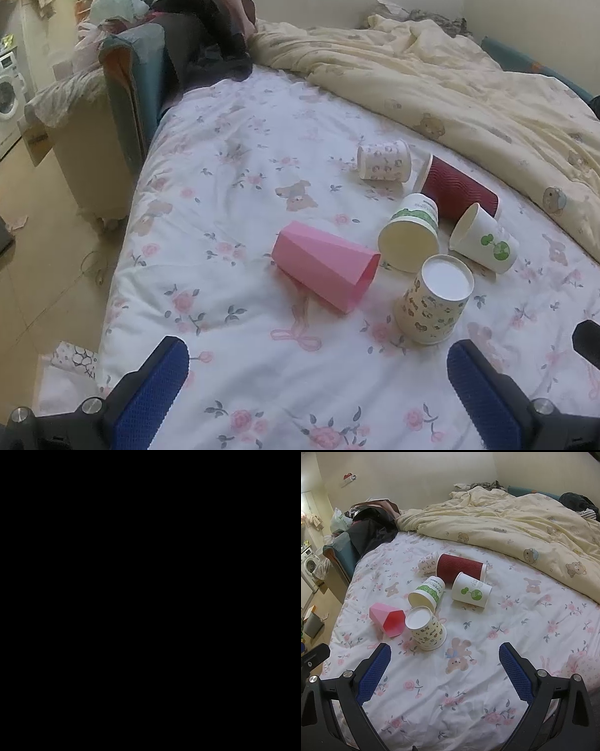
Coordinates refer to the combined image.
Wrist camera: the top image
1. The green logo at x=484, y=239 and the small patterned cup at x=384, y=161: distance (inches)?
7.4 in.
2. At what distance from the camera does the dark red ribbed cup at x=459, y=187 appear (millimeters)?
381 mm.
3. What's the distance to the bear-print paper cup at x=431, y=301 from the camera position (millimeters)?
254 mm.
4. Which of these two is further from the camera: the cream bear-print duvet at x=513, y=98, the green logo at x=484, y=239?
The cream bear-print duvet.
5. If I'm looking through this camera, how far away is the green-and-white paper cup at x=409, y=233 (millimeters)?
318 mm.
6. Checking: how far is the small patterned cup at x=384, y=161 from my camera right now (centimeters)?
43.5 cm.
